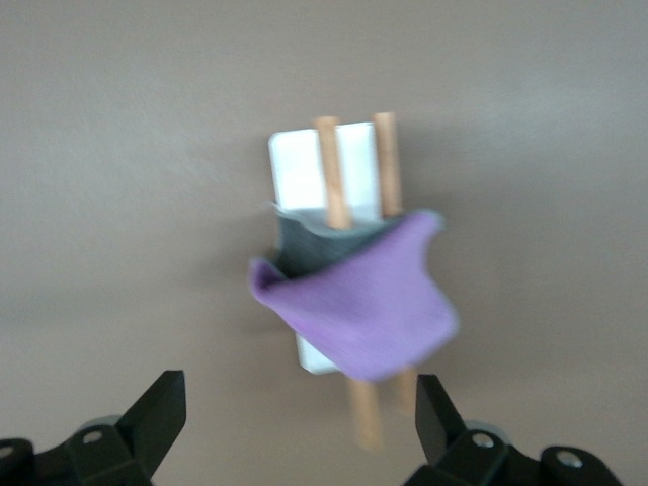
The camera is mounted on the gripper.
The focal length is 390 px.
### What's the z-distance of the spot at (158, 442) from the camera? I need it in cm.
About 12.8 centimetres

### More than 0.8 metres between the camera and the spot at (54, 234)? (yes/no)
No

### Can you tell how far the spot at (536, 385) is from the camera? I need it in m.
About 0.457 metres

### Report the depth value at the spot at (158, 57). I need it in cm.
About 33.5 centimetres

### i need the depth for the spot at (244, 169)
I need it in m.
About 0.363 metres

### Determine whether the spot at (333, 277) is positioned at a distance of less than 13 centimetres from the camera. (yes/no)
No

